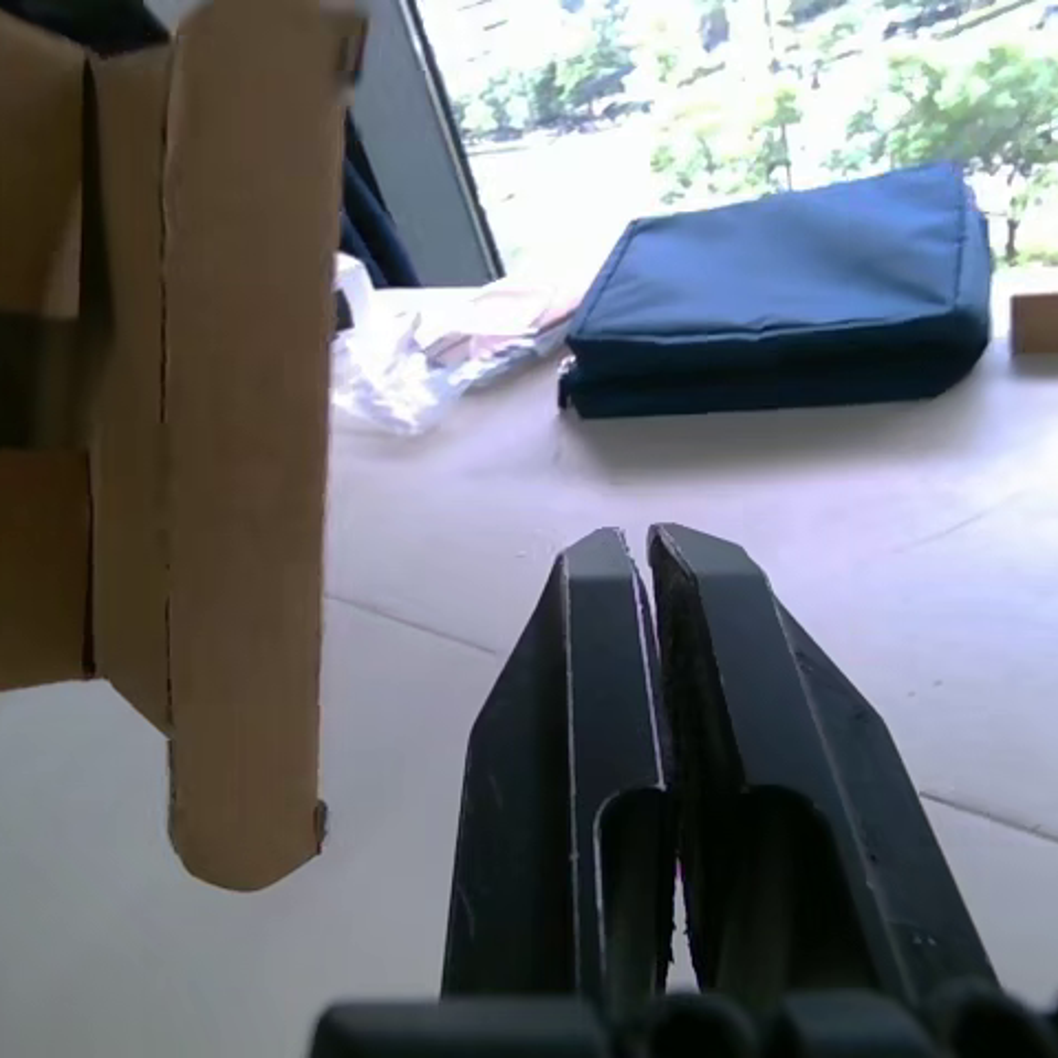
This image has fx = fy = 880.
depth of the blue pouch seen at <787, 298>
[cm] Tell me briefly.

The distance from the camera to the blue pouch seen at <787, 298> is 44.8 cm.

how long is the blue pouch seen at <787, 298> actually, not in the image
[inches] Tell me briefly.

The actual length of the blue pouch seen at <787, 298> is close to 8.3 in.

